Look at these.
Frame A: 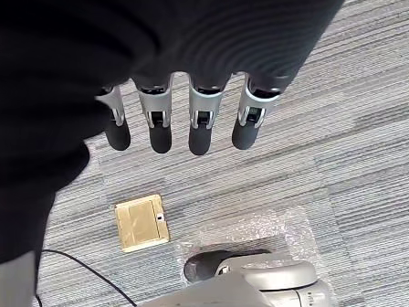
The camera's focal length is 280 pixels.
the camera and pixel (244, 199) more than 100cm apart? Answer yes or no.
No.
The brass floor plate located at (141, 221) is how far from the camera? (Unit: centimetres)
61.4cm.
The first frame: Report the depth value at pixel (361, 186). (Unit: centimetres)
58.4cm.
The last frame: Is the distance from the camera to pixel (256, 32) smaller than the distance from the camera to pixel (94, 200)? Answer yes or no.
Yes.
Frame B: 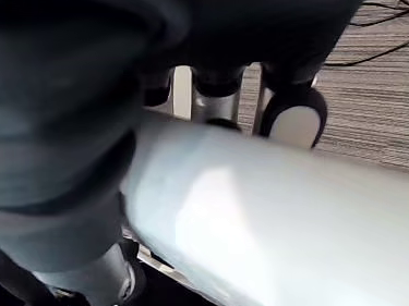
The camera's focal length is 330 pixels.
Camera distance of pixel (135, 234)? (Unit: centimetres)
8.2cm.
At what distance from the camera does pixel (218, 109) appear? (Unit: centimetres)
11.9cm.
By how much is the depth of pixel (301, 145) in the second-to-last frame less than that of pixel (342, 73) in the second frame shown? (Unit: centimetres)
19.4cm.
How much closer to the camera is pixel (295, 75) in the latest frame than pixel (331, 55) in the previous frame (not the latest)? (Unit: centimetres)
55.1cm.
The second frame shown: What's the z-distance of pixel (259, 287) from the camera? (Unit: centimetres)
6.0cm.
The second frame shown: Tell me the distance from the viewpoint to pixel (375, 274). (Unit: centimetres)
5.1cm.
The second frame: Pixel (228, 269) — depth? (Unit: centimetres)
6.3cm.
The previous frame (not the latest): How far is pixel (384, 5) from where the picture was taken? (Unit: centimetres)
65.0cm.
